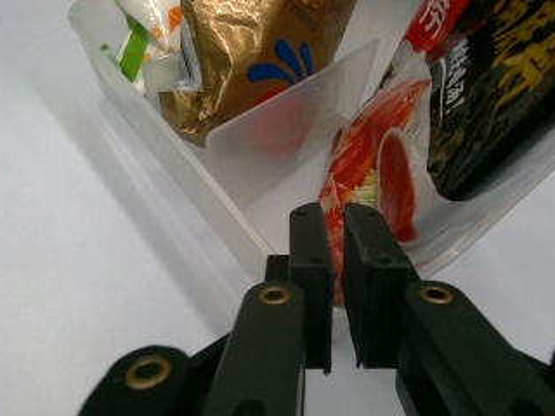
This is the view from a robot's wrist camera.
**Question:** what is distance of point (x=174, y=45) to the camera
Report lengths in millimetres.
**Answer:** About 185 mm

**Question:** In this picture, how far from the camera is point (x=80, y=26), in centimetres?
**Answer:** About 20.5 cm

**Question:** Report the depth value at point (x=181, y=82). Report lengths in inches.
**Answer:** About 6.8 in

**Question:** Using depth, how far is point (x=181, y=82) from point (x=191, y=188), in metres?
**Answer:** About 0.048 m

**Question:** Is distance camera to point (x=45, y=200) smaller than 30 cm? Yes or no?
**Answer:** Yes

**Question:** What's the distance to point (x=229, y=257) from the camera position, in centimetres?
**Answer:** About 18.7 cm

